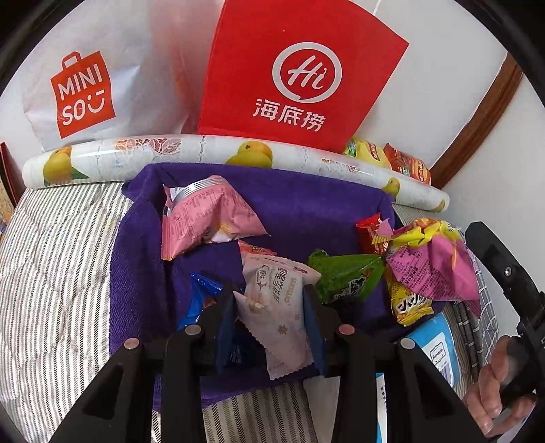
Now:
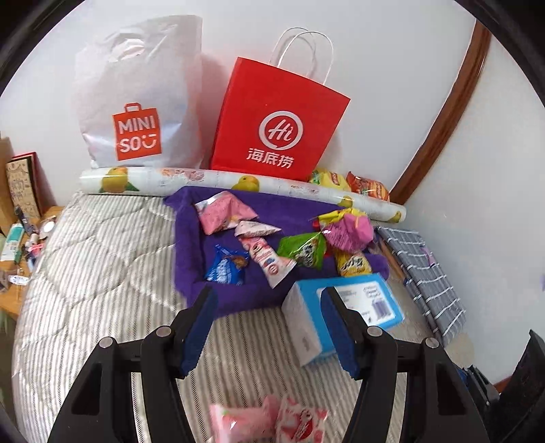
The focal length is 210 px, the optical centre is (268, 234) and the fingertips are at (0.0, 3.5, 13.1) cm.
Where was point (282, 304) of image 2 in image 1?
[304, 380]
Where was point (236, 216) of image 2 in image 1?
[229, 227]
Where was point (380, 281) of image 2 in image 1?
[446, 329]
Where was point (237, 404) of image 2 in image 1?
out of view
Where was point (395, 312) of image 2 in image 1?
[455, 373]
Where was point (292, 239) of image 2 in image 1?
[329, 263]
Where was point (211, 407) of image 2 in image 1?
out of view
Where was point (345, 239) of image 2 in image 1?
[423, 276]
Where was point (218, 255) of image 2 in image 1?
[197, 294]
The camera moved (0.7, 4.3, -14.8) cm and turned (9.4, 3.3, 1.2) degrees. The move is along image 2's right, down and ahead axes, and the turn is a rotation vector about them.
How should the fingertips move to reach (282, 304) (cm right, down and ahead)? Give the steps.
In image 1: (304, 380)
Lens distortion: too large to triangulate
Estimated depth ≈ 26.1 cm
Right of the camera ≈ 1.8 cm
Down from the camera ≈ 9.1 cm
Offset = (right, down, depth) - fingertips = (1.8, 9.1, 26.1) - (0.0, 3.5, 13.1) = (1.8, 5.6, 13.0) cm
If I closed now, would that point be between the fingertips? no
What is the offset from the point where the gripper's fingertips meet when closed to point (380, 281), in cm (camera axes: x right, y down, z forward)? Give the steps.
In image 1: (446, 329)
Lens distortion: too large to triangulate
Estimated depth ≈ 28.0 cm
Right of the camera ≈ 17.0 cm
Down from the camera ≈ 7.2 cm
Offset = (right, down, depth) - fingertips = (17.0, 7.2, 28.0) - (0.0, 3.5, 13.1) = (17.0, 3.7, 14.9) cm
If I closed now, would that point be between the fingertips? no
